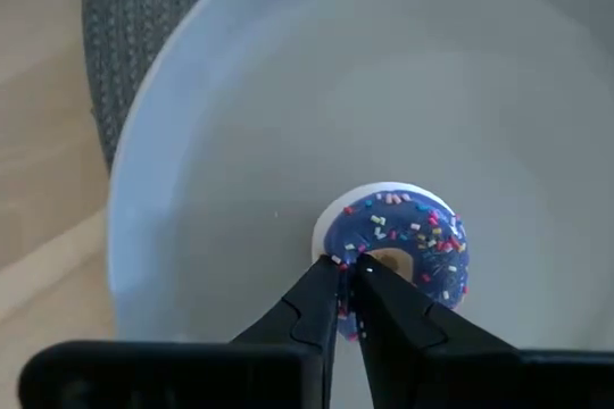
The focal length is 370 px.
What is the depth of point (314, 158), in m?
0.12
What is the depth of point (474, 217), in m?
0.13
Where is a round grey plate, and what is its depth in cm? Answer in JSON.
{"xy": [220, 170], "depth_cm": 11.6}
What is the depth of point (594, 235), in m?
0.14
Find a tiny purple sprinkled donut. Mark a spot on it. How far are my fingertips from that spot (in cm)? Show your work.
Where the fingertips would meet: at (336, 272), depth ~ 11.0 cm
Tiny purple sprinkled donut: at (401, 244), depth ~ 10.6 cm
Ahead = object depth - fingertip depth = 10.6 - 11.0 = -0.4 cm
Right of the fingertips ~ 1.9 cm
Down from the fingertips ~ -0.8 cm
Straight-line distance = sqrt(ahead**2 + right**2 + down**2) = sqrt((-0.4)**2 + 1.9**2 + (-0.8)**2) = 2.1 cm
